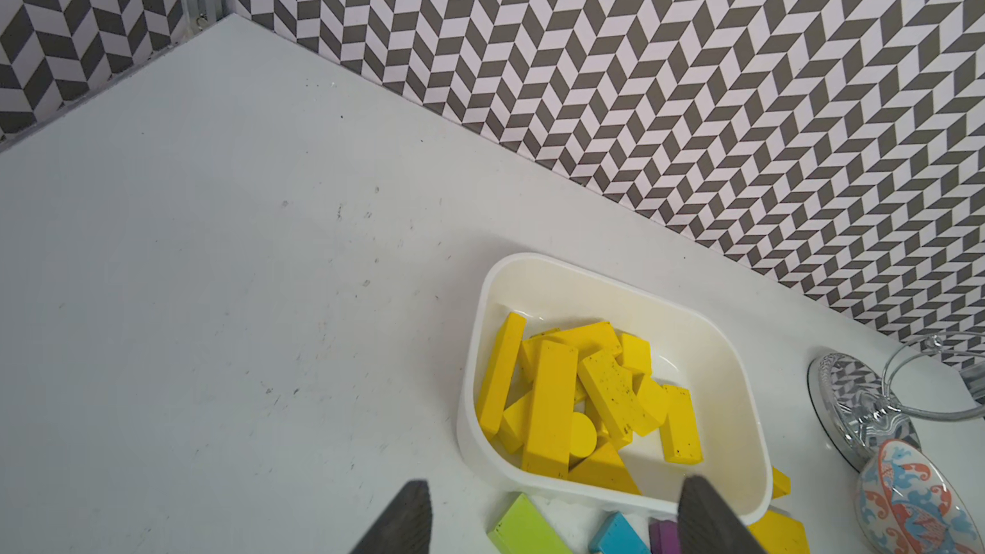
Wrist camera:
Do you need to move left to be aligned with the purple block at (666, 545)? No
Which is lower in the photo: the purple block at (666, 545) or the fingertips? The purple block at (666, 545)
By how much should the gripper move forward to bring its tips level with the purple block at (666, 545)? 5.0in
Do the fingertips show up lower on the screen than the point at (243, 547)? No
